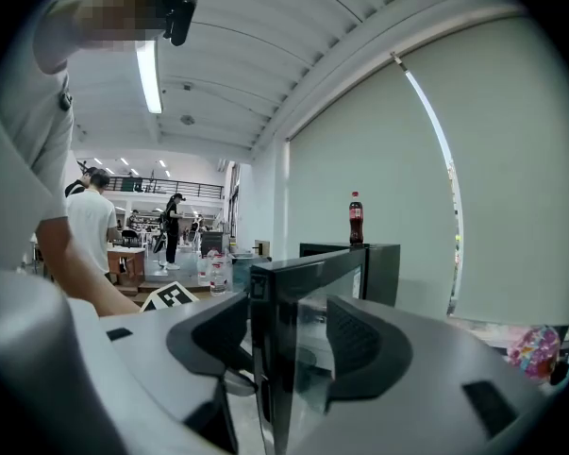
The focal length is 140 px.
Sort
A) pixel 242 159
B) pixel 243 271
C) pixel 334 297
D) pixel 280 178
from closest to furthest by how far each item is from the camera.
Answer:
pixel 334 297, pixel 243 271, pixel 280 178, pixel 242 159

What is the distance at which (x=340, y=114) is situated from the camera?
3.833ft

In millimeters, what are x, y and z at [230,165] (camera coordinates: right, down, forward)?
(-2519, -2886, 6111)

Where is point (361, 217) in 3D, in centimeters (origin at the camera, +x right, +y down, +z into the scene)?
(35.0, -4.4, 59.6)

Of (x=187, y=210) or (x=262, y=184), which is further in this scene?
(x=187, y=210)

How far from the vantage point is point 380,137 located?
853mm

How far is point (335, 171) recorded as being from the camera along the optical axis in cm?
126.0

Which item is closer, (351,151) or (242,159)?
(351,151)

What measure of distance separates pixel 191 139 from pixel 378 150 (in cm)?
297.9

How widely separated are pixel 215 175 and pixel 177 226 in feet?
15.52

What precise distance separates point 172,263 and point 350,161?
349.6 centimetres

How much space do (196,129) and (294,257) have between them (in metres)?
2.67

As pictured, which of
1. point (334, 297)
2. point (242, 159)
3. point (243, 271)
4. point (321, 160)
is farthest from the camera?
point (242, 159)

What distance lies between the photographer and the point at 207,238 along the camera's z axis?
278.8cm

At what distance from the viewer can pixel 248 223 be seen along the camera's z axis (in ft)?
9.31

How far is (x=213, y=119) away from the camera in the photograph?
1790 mm

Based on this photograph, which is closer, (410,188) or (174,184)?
(410,188)

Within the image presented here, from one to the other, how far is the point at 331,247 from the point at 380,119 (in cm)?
112.4

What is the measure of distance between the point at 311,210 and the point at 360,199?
0.59m

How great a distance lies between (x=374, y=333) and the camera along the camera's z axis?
0.154 ft

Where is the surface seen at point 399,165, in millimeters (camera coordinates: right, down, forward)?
(781, -417, 761)

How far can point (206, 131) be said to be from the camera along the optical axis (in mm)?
2048

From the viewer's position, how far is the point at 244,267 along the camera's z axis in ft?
5.38
